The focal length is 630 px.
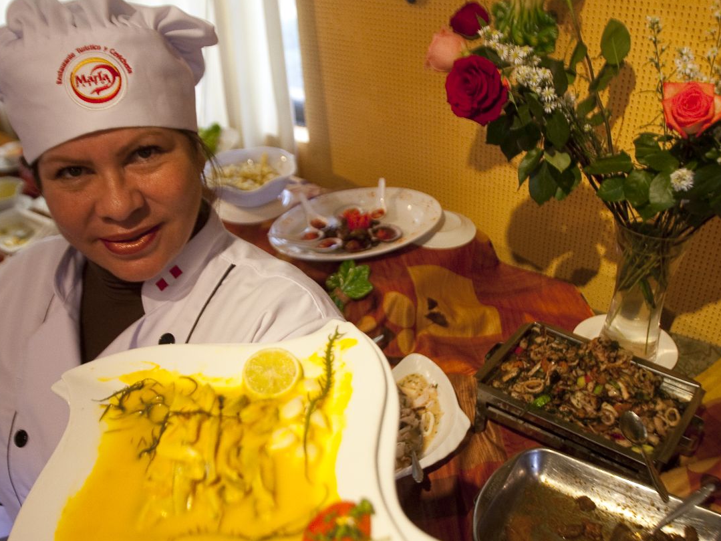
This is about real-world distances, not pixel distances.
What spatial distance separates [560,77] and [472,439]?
2.44 feet

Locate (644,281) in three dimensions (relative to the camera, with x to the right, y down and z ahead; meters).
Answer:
(0.59, 0.02, 1.33)

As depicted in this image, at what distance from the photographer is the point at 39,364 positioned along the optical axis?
3.57 ft

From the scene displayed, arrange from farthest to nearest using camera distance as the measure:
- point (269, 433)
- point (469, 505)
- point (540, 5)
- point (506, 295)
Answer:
1. point (506, 295)
2. point (540, 5)
3. point (469, 505)
4. point (269, 433)

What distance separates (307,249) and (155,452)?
3.64 feet

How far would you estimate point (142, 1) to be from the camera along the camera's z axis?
8.76 ft

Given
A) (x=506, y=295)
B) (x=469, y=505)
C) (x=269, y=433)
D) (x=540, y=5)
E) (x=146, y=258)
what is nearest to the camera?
(x=269, y=433)

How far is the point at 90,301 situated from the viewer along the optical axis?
1187 mm

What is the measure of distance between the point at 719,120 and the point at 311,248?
1.07 metres

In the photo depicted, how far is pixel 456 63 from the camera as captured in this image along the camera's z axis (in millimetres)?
1186

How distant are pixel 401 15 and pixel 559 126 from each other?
896 mm

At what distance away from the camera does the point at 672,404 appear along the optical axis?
49.3 inches

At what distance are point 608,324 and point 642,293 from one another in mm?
123

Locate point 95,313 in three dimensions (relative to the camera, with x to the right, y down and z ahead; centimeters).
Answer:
(-51, 8, 118)

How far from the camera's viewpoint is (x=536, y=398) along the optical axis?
129 centimetres

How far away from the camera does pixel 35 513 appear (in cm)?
69

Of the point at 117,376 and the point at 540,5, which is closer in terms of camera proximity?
the point at 117,376

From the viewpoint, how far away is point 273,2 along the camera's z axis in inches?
90.7

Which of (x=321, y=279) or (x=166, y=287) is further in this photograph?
(x=321, y=279)

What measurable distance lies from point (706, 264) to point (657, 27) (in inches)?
28.2

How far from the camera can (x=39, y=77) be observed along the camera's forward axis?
37.1 inches

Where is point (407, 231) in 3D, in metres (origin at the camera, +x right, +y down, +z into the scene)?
(0.14, -0.11, 1.88)

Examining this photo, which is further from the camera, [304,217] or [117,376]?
[304,217]
